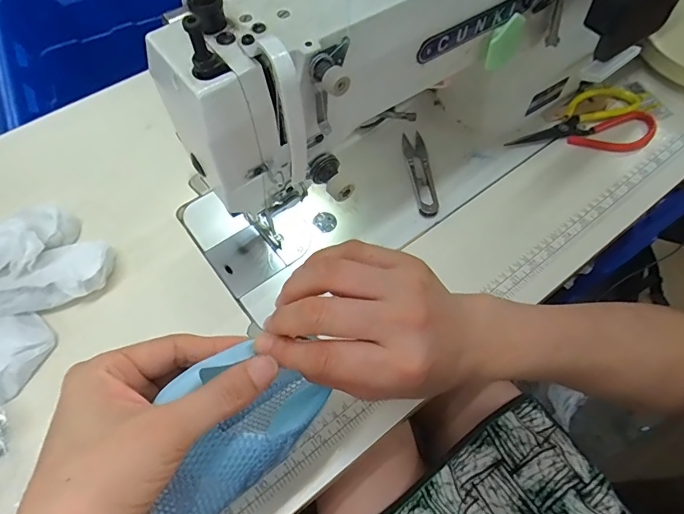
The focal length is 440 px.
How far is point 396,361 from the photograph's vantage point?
0.214m

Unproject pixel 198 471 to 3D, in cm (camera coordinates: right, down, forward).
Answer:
(-7.5, 11.3, 23.2)

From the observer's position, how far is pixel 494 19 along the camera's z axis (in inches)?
12.89

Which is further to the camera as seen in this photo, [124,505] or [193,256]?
[193,256]

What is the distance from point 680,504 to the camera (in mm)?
627

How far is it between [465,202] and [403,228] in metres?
0.076

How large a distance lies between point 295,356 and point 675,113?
0.542 m

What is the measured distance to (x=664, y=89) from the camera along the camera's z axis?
512 millimetres

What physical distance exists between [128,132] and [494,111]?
410mm

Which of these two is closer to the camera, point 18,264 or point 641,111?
point 18,264

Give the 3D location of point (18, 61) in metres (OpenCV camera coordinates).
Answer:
(-0.606, -0.366, 0.825)

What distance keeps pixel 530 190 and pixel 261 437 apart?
0.407 m

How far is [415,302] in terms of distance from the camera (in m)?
0.226

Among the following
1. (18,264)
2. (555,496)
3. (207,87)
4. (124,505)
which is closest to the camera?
(124,505)

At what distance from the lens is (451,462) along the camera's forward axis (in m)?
0.470

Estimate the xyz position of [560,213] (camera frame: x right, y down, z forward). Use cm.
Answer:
(25.4, -5.0, 51.1)

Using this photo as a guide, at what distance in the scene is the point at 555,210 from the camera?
0.510 metres

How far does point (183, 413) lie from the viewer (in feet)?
0.662

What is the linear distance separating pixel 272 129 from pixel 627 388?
0.296m

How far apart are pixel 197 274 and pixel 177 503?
229 mm

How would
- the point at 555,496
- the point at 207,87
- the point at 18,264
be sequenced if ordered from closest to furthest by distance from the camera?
the point at 207,87, the point at 18,264, the point at 555,496

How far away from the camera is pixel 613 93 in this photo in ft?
1.713

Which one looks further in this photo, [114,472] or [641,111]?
[641,111]
